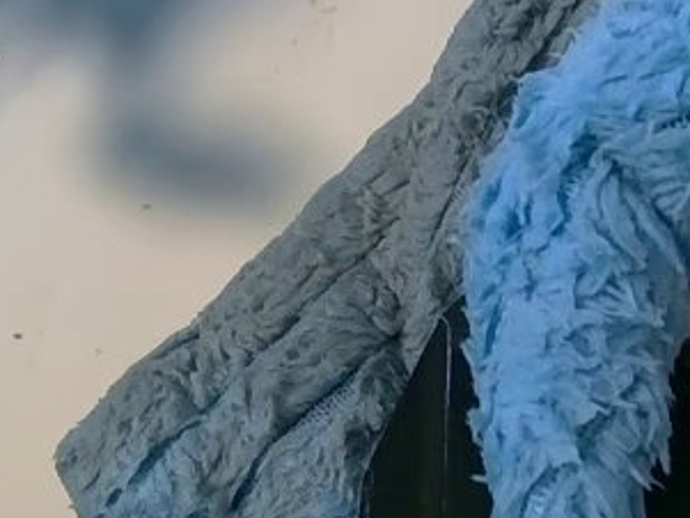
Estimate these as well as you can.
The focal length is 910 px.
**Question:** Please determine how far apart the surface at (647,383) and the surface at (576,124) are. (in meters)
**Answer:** ~0.025 m.

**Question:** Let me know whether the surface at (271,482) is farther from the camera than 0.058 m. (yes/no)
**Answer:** Yes.

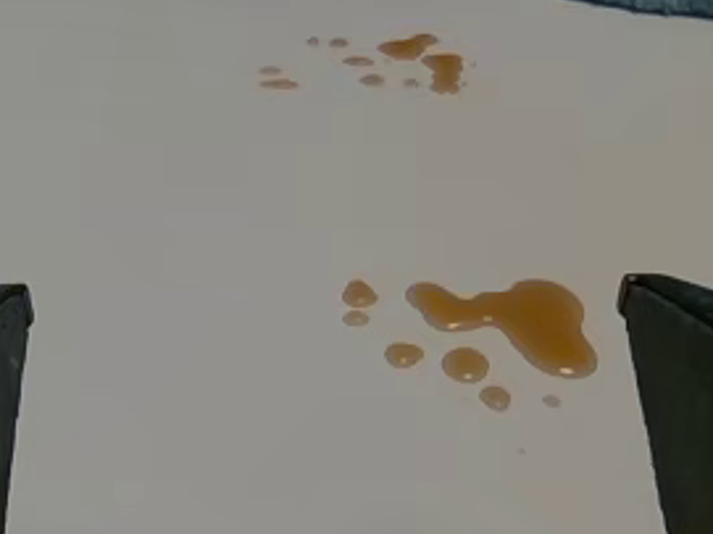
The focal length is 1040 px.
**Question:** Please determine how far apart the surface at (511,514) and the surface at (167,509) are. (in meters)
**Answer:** ~0.069 m.

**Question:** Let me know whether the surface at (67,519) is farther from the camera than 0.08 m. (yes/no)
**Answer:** Yes.

